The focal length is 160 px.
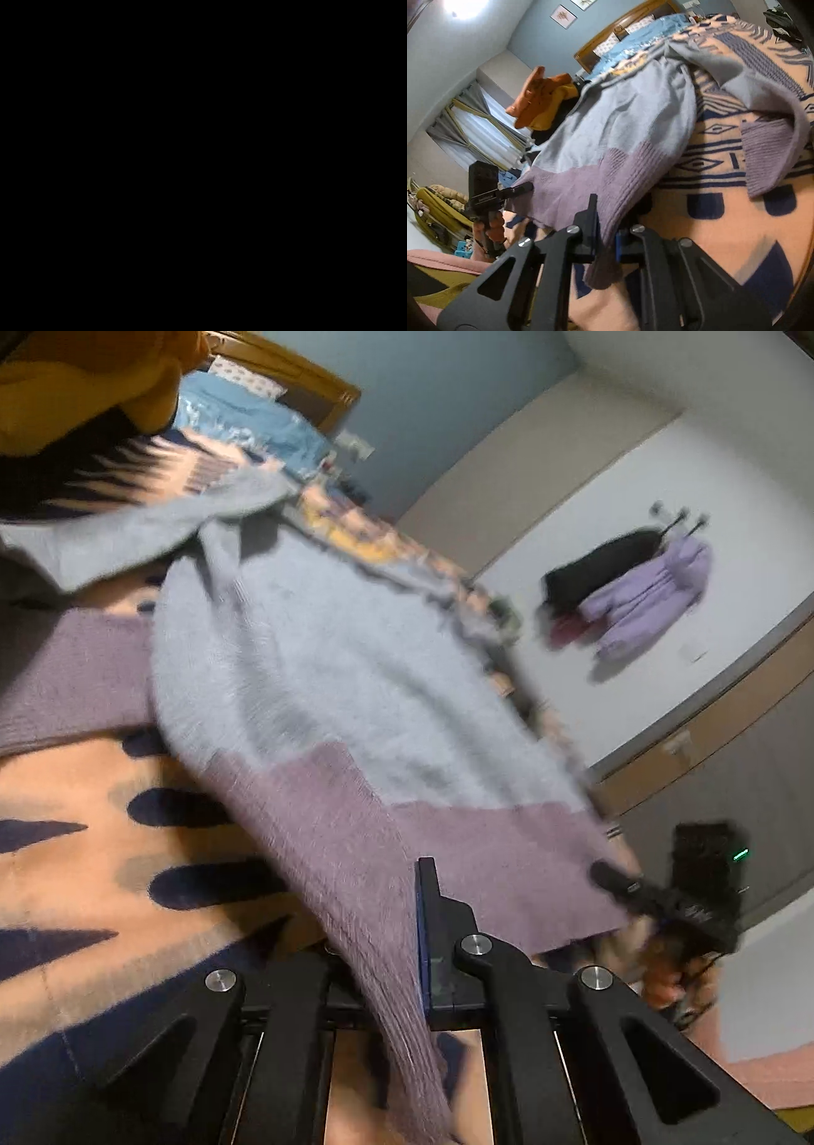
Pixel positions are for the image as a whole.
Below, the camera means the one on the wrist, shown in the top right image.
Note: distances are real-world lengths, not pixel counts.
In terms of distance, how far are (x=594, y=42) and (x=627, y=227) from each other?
255.2 cm

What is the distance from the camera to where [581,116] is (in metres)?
0.420

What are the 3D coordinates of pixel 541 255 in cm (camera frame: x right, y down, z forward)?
(-3.0, 4.7, 6.2)

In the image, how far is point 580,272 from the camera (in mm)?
141

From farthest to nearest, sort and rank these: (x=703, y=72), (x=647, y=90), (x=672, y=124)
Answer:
1. (x=647, y=90)
2. (x=703, y=72)
3. (x=672, y=124)

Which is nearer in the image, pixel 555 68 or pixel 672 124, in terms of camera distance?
pixel 672 124

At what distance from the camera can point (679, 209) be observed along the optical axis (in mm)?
115

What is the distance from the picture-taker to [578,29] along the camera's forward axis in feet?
5.900

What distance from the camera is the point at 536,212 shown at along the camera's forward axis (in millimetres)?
229

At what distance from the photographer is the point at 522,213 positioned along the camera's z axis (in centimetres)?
24.7

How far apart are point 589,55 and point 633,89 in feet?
7.624

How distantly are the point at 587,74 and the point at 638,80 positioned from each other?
2.496 m

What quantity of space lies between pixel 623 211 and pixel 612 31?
2.420 meters

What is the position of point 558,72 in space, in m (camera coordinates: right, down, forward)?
(-0.870, -1.679, 2.598)

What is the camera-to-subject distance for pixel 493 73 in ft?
6.667

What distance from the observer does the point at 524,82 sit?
8.205 feet

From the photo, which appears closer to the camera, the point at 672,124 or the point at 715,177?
the point at 715,177
